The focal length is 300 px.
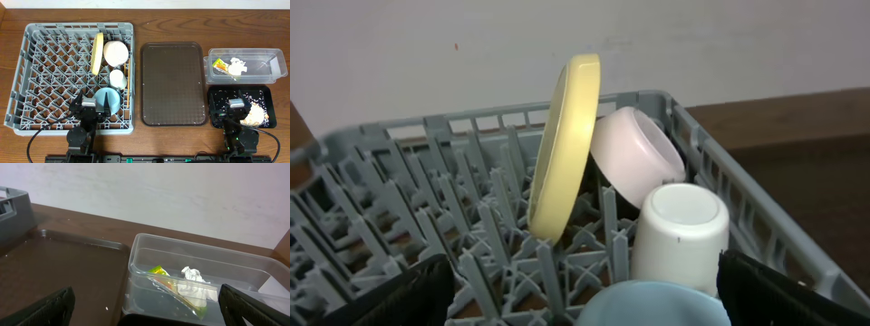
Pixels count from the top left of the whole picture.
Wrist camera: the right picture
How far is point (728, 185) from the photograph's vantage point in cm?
25.2

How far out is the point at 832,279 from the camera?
0.157 meters

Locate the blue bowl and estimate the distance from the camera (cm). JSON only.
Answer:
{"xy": [653, 307], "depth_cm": 15.0}

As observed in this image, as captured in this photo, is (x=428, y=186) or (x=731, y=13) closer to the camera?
(x=428, y=186)

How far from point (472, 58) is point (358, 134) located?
236mm

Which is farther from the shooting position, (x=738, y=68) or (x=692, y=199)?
(x=738, y=68)

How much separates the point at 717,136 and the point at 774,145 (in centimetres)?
8.4

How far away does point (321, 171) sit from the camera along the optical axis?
1.178 feet

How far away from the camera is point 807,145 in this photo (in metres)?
0.439

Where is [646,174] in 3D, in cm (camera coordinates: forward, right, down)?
(26.9, 5.9, 1.0)

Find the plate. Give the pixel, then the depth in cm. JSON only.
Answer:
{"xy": [565, 144], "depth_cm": 19.9}

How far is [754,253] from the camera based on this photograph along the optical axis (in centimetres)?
21.9

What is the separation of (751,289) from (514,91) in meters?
0.576

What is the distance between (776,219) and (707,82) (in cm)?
46.6

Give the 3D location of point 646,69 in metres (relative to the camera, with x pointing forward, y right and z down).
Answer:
(0.578, 0.126, -0.186)

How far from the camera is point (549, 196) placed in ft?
0.690

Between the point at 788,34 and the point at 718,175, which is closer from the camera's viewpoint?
the point at 718,175

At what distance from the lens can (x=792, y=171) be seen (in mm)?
392

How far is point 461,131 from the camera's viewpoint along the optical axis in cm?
49.0
